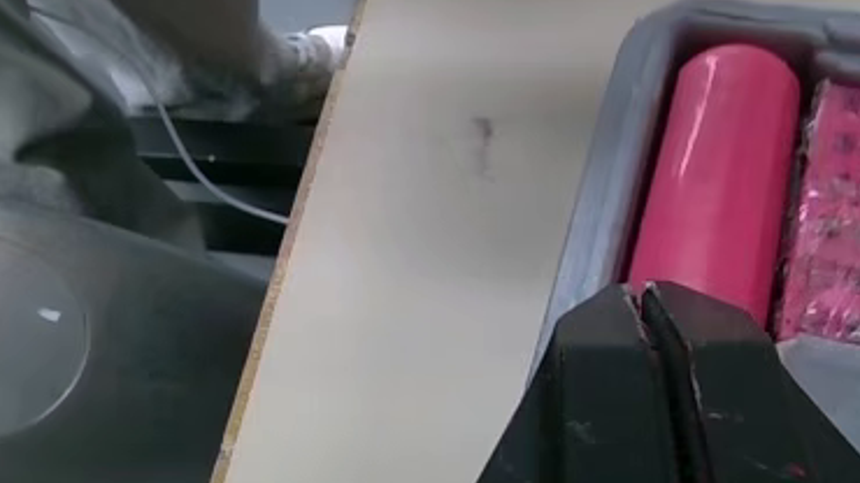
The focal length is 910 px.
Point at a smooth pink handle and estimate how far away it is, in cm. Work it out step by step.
Position in the image: (721, 182)
Edges: (659, 161), (786, 191)
Size in the image = √((786 − 659)² + (191 − 161)²) = 130 px
Real size ≈ 2.0 cm
Depth = focal length × real size / size in the image = 910 × 2.0 / 130 = 14.0 cm
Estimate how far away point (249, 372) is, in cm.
15.4
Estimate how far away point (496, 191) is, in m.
0.162
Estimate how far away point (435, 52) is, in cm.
18.1
